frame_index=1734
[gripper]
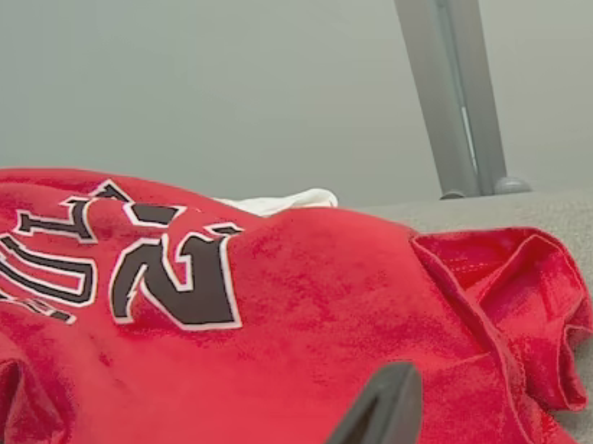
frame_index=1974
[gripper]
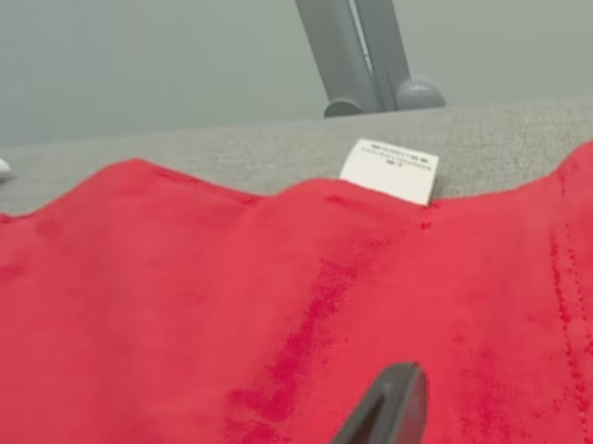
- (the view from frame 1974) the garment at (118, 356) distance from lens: 7 inches.
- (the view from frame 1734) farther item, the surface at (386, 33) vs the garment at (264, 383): The surface at (386, 33).
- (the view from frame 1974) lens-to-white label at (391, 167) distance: 9 inches.
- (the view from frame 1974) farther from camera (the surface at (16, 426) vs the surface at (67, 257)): The surface at (67, 257).
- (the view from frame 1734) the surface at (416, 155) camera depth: 30 inches.
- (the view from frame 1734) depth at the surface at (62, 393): 11 inches.
